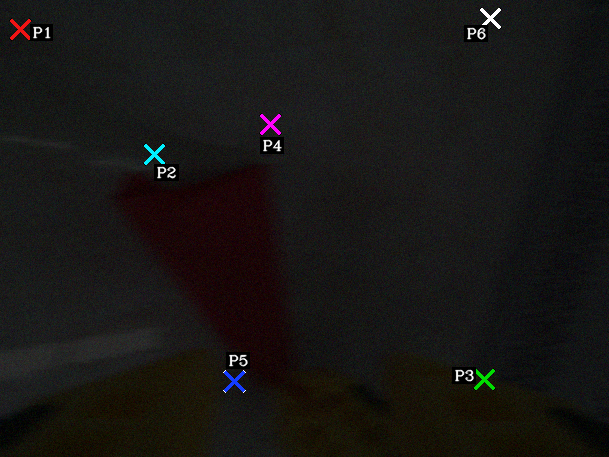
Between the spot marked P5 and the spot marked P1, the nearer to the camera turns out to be the spot marked P1.
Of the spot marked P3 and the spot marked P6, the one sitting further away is the spot marked P6.
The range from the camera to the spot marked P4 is 0.198m.
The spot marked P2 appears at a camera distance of 0.160m.
